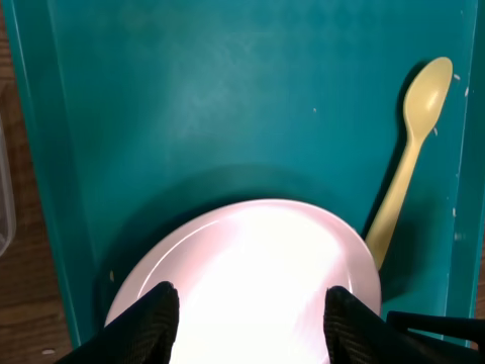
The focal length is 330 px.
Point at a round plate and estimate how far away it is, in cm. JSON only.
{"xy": [253, 261], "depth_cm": 21.9}
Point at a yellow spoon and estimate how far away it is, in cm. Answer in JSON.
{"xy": [427, 90], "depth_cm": 21.9}
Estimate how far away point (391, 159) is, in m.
0.236
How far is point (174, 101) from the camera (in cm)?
18.6
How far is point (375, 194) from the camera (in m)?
0.238
